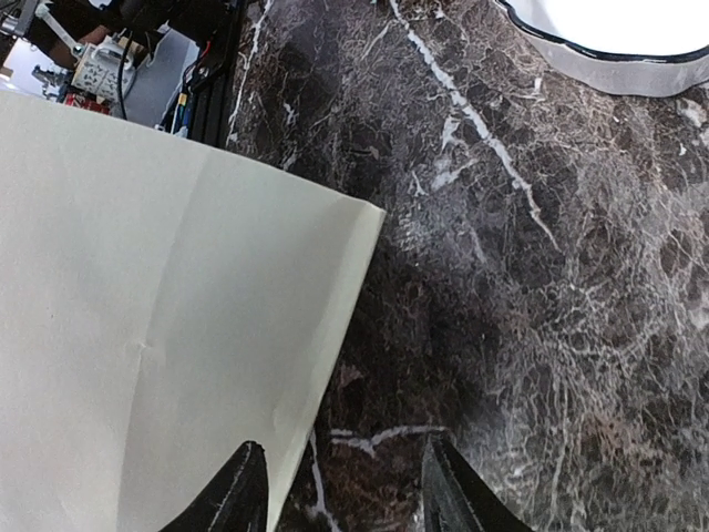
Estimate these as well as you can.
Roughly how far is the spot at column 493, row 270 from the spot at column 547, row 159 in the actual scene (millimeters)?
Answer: 60mm.
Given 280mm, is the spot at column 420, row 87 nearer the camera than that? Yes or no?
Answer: Yes.
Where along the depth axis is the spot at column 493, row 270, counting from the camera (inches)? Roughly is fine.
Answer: 7in.
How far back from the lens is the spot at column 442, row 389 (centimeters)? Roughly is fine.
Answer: 17cm.
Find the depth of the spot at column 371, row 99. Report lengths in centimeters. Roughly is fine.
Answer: 23cm.
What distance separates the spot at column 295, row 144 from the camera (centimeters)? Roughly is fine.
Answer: 27cm.
